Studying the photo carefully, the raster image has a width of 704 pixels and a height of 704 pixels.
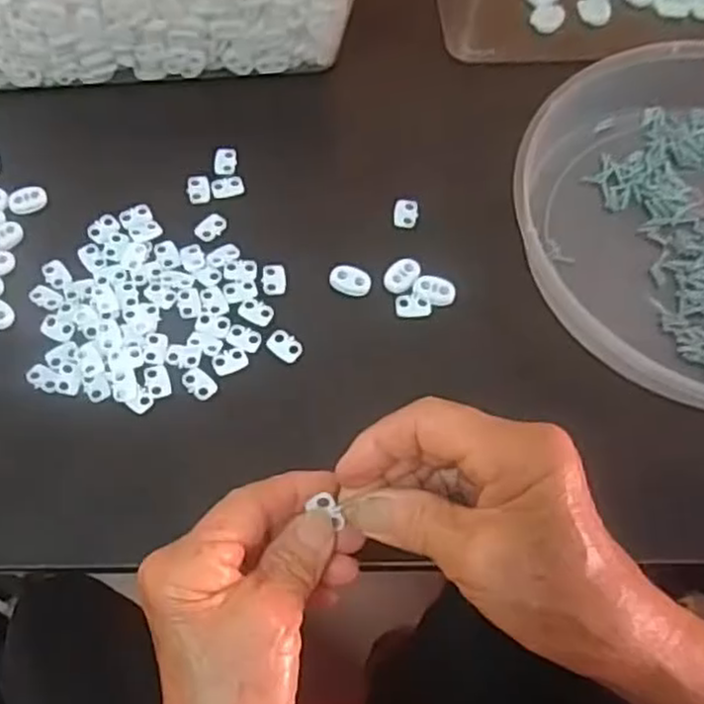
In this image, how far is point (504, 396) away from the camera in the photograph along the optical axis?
403mm

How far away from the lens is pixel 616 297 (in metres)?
0.43

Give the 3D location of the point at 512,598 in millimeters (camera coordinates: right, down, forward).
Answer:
(52, 84, 247)

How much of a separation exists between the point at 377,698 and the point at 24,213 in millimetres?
637

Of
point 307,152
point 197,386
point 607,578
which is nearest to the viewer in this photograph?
point 607,578

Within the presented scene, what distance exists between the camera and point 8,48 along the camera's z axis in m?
0.43

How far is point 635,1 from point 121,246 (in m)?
0.39

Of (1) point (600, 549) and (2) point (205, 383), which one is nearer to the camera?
(1) point (600, 549)

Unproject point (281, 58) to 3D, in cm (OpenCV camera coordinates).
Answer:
(-4.9, -18.4, 47.6)

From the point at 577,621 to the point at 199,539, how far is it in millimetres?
129

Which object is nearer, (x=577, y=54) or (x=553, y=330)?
(x=553, y=330)

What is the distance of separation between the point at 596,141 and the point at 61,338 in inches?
13.35

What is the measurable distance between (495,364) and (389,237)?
0.10 meters

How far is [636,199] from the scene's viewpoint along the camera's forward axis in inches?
18.26

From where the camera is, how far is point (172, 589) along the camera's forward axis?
0.781 ft

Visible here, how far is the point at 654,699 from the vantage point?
24.9cm

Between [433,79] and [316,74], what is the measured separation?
2.93 inches

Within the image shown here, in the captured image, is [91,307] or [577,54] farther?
[577,54]

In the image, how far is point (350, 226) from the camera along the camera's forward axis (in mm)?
433

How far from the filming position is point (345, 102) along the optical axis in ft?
1.56

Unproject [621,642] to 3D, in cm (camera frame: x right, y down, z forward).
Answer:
(8.6, 9.5, 24.3)

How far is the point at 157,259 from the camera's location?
40.4 cm

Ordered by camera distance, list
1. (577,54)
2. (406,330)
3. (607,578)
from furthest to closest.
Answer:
(577,54), (406,330), (607,578)
